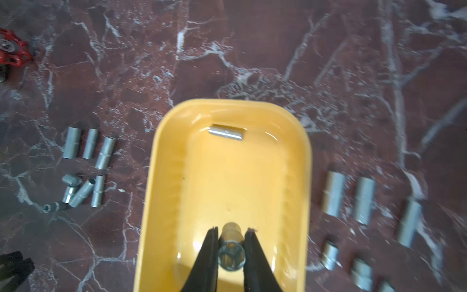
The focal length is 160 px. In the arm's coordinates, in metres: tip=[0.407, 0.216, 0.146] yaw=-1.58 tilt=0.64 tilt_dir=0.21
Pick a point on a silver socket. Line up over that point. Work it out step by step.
Silver socket: pixel (231, 252)
Going straight down, the gripper lands at: (230, 237)
Offset right in the image ≈ 0.003 m
Offset up in the image ≈ -0.001 m
Image right, in the arm's axes = (cos(yaw), sin(yaw)) = (cos(-1.58), sin(-1.58)) = (-0.009, -1.000)
Image up, in the arm's axes = (-sin(yaw), cos(yaw)) = (1.000, -0.009)
Move = offset right · image right + offset up · image up = 0.003 · (-0.009, -1.000) + (-0.001) · (1.000, -0.009) = (-0.001, -0.003) m
New position = tip + move = (0.407, 0.216) + (-0.001, -0.003) = (0.406, 0.213) m
Distance to move = √((-0.001)² + (-0.003)²) = 0.003 m
Lined up before moving (within 0.02 m)? 0.003 < 0.02, so yes
